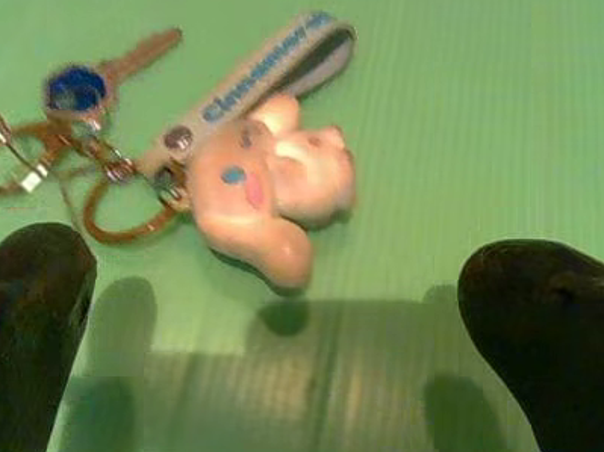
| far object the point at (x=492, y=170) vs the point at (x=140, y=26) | the point at (x=140, y=26) |
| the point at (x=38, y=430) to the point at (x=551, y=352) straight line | 7 centimeters |
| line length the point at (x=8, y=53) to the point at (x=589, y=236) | 16 centimeters |
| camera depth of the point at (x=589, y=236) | 14 centimeters |
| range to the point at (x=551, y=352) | 8 centimeters |
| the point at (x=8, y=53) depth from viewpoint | 16 centimeters |
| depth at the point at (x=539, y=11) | 17 centimeters |
